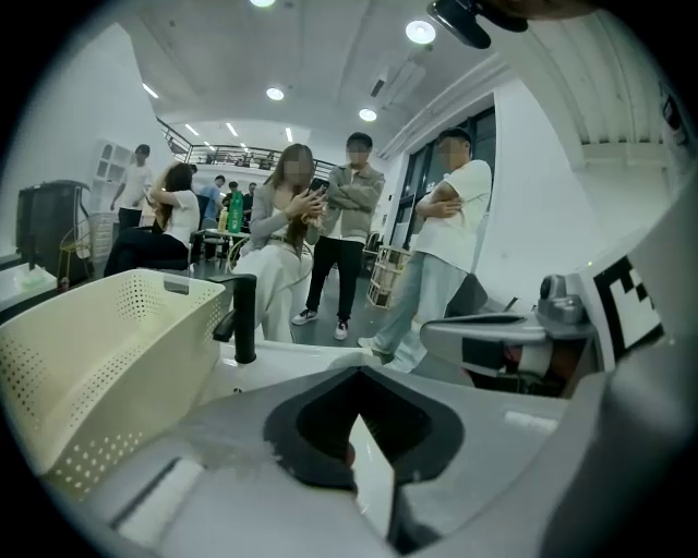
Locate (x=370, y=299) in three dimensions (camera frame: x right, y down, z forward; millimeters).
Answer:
(255, 230, 2515)

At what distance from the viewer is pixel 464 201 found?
2.161ft

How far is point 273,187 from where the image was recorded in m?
0.777

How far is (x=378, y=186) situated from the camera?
43.94 inches

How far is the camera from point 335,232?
48.14 inches

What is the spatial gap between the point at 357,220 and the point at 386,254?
109.5 centimetres

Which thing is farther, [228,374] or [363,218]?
[363,218]

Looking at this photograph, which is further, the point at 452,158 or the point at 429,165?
the point at 429,165

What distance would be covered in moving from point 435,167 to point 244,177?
539.9 centimetres

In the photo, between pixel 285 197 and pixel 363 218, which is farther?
pixel 363 218

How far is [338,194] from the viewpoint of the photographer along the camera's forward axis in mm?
1089

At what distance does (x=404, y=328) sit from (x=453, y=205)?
2.649ft

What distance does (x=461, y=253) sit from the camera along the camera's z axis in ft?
2.399

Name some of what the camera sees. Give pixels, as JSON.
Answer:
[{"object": "basket", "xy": [98, 360]}]

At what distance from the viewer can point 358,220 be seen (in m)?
1.176

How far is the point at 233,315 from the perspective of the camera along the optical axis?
23.4 centimetres

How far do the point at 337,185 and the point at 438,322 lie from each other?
1.233 meters

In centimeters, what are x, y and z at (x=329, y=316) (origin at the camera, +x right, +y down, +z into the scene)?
(-24.4, 33.3, 165.9)
